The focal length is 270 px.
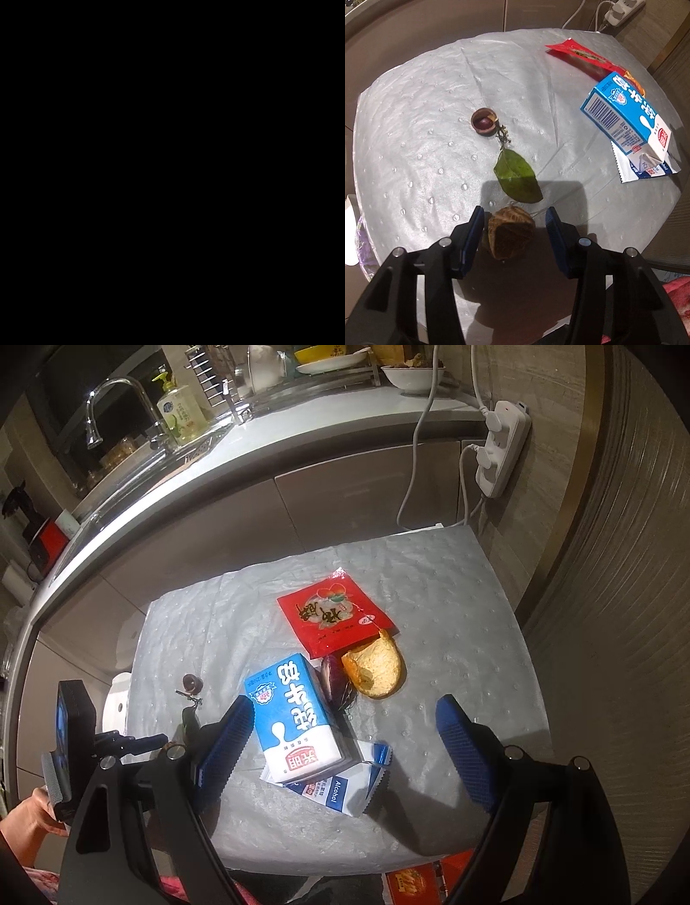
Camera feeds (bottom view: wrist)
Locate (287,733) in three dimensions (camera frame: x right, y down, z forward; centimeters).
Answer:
(-4.7, 8.7, 20.5)

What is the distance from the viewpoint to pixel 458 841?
16.3 cm

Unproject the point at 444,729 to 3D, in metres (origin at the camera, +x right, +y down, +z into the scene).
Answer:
(0.043, 0.044, 0.104)

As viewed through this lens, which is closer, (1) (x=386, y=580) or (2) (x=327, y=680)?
(2) (x=327, y=680)

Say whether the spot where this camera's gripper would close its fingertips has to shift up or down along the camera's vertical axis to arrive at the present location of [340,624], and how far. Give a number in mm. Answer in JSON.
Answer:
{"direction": "up", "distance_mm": 42}

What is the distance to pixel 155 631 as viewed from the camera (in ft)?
1.228

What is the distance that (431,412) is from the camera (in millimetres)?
266

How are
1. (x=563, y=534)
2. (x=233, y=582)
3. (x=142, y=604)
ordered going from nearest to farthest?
(x=563, y=534) < (x=233, y=582) < (x=142, y=604)

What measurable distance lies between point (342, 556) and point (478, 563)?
0.600 ft

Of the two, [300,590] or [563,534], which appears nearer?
[563,534]

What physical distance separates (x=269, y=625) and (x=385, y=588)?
14.8 centimetres

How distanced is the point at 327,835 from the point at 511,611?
0.990 feet

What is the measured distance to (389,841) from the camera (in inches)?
6.97

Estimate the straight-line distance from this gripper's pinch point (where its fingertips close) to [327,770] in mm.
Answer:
105

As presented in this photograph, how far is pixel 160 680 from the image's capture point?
319mm

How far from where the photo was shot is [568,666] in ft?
0.783

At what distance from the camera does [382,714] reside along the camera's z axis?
0.240 meters

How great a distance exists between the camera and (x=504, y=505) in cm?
34.5

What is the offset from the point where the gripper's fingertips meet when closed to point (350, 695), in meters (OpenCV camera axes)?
(0.005, 0.029, 0.126)

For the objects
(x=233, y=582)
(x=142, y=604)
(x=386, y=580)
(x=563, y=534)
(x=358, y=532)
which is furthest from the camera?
(x=142, y=604)

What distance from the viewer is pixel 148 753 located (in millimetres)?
260

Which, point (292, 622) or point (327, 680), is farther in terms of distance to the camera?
point (292, 622)

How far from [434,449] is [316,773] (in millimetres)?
442

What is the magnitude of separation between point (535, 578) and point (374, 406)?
349 millimetres

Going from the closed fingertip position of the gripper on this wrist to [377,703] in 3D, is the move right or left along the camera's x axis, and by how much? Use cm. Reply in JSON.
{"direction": "right", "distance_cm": 3.0}

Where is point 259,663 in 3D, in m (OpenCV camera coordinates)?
(-0.097, 0.041, 0.294)

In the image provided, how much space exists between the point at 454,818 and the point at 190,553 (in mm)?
549
